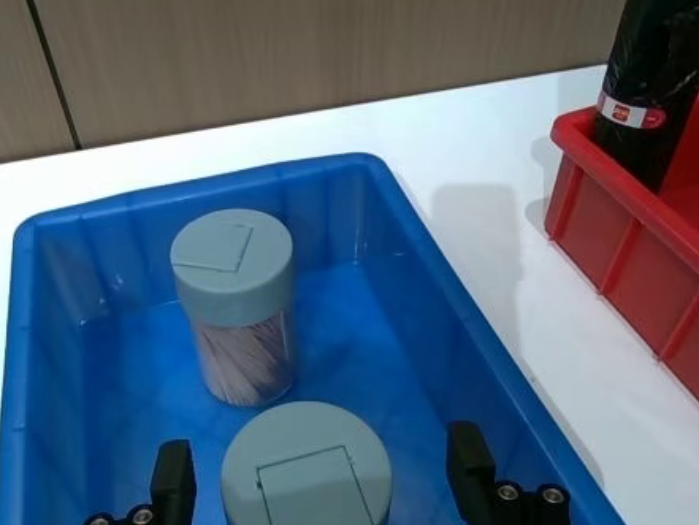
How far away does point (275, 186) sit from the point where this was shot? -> 29.3 centimeters
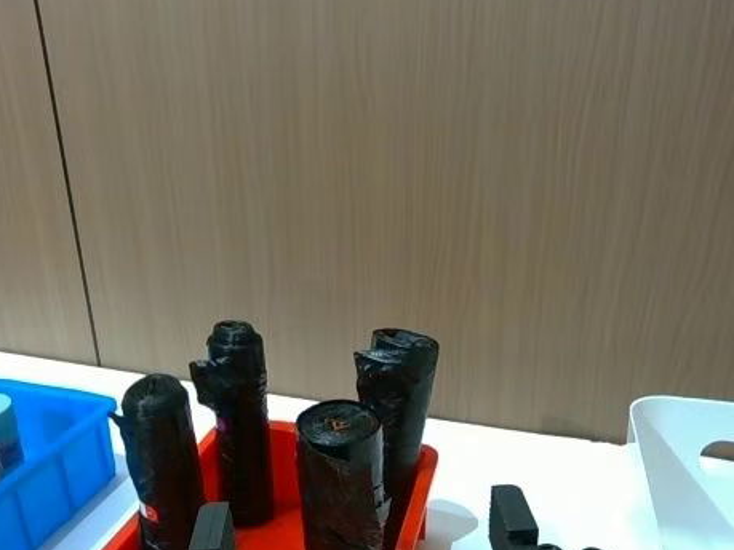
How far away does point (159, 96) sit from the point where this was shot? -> 62.2 centimeters
